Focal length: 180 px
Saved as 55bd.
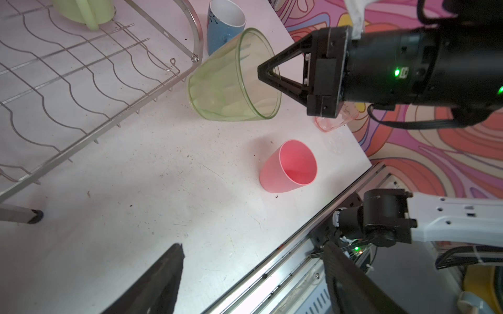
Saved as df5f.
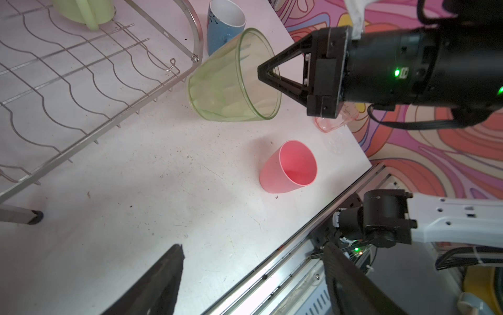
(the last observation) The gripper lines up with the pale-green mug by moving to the left.
